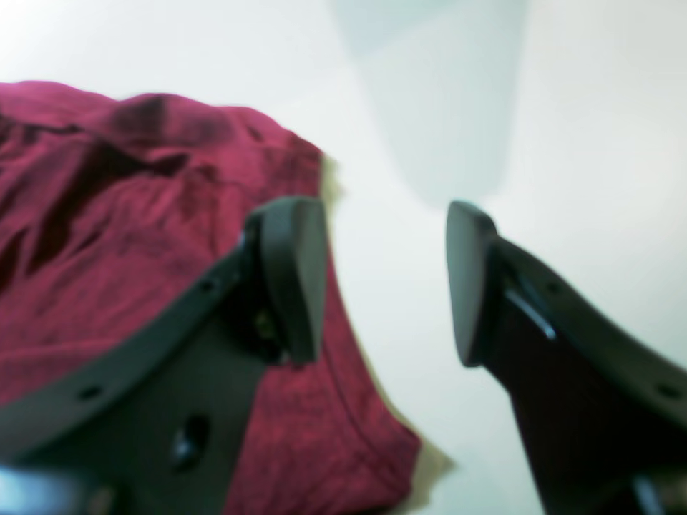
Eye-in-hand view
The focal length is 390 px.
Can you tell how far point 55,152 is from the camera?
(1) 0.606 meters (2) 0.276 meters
2
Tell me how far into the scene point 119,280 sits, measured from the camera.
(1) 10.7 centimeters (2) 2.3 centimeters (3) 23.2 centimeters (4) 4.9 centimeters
3
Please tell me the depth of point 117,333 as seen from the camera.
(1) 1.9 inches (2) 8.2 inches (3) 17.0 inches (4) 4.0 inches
2
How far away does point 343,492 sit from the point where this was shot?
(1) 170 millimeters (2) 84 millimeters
1
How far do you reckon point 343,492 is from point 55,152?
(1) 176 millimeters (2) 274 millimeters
2
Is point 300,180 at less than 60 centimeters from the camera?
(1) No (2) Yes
2
